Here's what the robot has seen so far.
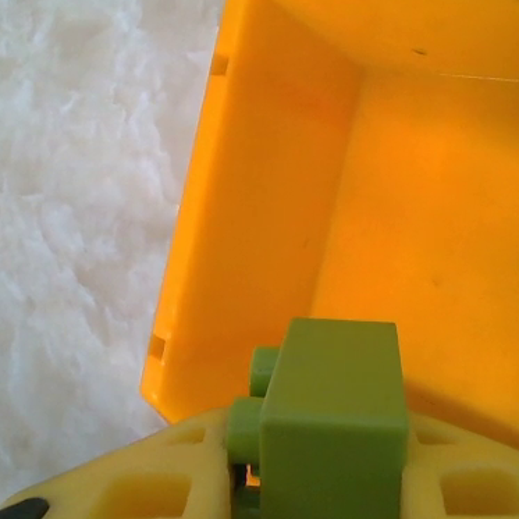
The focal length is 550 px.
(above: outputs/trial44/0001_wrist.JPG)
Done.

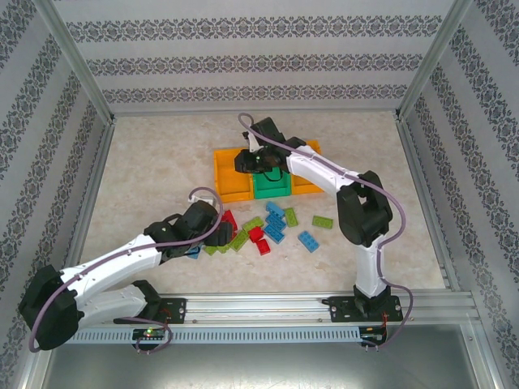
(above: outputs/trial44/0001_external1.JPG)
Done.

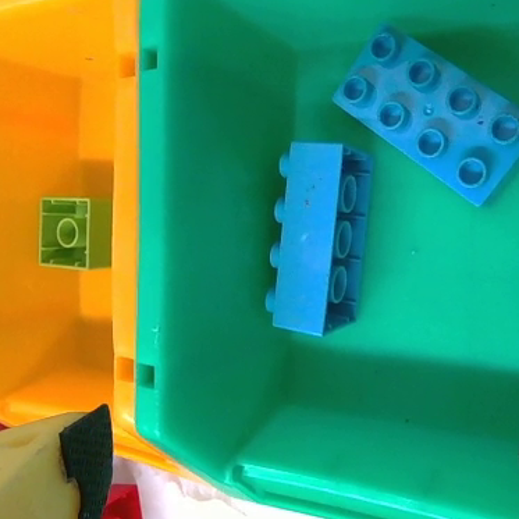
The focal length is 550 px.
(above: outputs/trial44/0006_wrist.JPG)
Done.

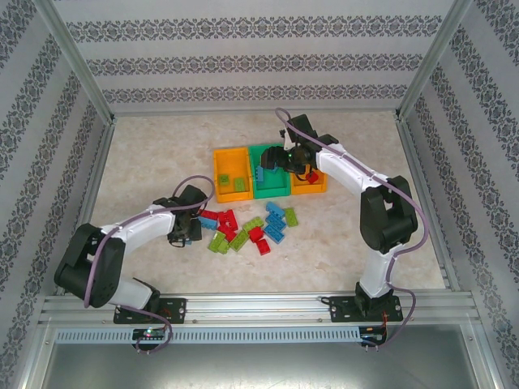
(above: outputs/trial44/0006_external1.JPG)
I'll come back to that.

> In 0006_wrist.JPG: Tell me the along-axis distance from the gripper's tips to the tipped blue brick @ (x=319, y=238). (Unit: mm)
roughly 92 mm
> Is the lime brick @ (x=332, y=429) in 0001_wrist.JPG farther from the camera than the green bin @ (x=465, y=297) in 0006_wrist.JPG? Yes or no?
no
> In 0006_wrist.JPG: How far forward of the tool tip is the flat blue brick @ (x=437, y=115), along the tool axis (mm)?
roughly 105 mm
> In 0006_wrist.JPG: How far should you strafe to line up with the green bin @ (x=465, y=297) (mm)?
right by 53 mm
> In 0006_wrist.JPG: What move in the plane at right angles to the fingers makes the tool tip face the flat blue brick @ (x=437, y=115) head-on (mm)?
right by 40 mm / up by 30 mm
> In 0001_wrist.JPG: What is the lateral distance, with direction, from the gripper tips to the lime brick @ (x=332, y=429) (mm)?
right by 2 mm
